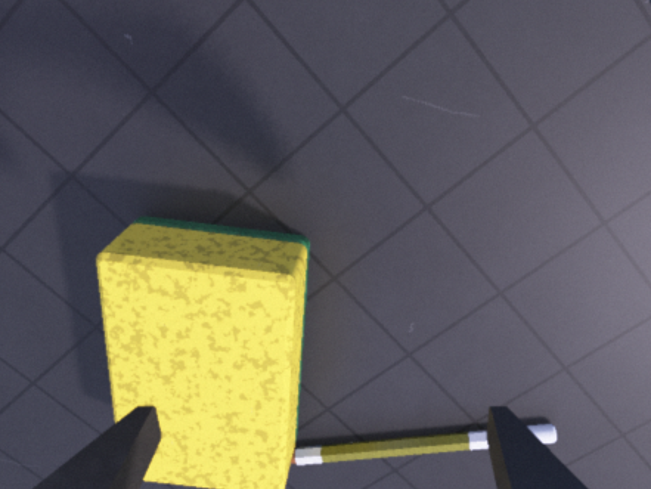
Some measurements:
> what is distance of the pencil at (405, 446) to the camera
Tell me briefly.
Seen from the camera, the pencil at (405, 446) lies at a depth of 245 millimeters.
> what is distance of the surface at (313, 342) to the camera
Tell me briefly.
Seen from the camera, the surface at (313, 342) lies at a depth of 236 millimeters.
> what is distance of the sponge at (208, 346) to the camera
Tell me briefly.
Seen from the camera, the sponge at (208, 346) lies at a depth of 201 millimeters.
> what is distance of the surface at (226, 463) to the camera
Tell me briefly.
Seen from the camera, the surface at (226, 463) lies at a depth of 222 millimeters.
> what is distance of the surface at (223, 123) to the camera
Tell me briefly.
Seen from the camera, the surface at (223, 123) lies at a depth of 205 millimeters.
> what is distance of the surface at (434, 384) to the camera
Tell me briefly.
Seen from the camera, the surface at (434, 384) lies at a depth of 238 millimeters.
